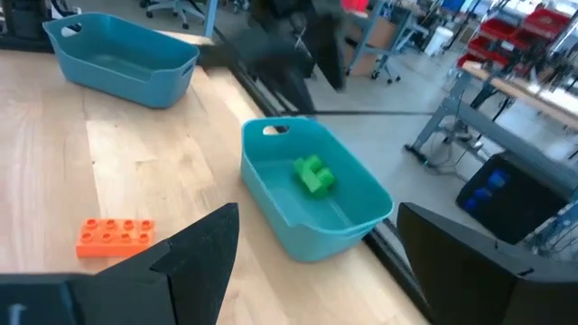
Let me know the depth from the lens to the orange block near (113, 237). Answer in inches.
I'd say 10.8 in.
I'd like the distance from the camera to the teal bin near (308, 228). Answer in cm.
Estimated at 29.0 cm.
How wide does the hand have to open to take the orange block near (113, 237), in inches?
Approximately 1.3 in.
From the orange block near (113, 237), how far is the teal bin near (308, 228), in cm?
Somewhere around 18.6 cm.
